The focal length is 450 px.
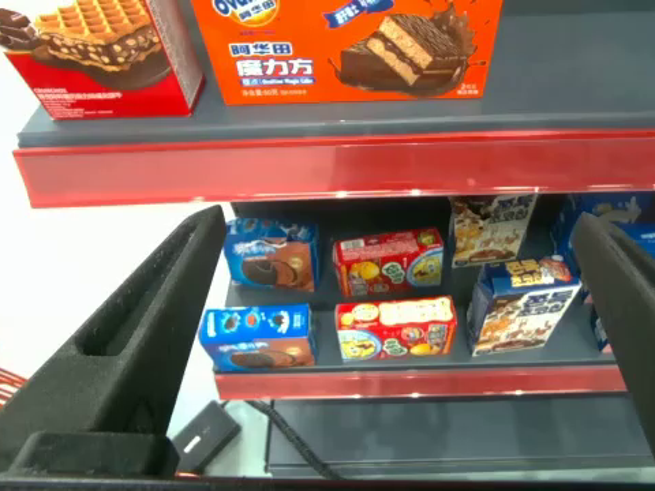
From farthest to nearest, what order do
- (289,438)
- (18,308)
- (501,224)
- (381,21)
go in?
(18,308) > (289,438) > (501,224) > (381,21)

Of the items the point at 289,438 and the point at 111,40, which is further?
the point at 289,438

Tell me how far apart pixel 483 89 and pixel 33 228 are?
1511 mm

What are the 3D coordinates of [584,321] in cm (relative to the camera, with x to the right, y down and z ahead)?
(33.9, 10.0, 56.0)

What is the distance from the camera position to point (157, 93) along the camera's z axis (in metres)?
0.270

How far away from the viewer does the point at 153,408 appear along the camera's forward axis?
0.089 meters

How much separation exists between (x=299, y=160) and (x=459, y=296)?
388 mm

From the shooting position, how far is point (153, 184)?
28.5 centimetres

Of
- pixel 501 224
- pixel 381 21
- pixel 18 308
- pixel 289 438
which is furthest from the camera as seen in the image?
pixel 18 308

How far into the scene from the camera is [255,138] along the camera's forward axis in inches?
10.52

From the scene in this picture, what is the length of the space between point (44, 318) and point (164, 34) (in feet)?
3.997

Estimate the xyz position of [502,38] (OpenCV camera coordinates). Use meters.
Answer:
(0.127, -0.149, 0.313)

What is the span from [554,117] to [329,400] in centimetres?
77.0

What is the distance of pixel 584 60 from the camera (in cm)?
29.3

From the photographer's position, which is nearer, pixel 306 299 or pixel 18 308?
pixel 306 299

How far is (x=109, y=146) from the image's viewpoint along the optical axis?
275 mm

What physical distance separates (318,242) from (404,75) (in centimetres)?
35.5

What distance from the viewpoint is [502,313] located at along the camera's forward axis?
1.624 ft

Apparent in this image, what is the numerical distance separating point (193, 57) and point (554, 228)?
50.5cm

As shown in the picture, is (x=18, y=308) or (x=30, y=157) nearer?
(x=30, y=157)

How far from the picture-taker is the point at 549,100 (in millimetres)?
264

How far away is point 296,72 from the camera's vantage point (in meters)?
0.261

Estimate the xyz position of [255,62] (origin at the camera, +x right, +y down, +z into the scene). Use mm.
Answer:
(-40, -103, 257)
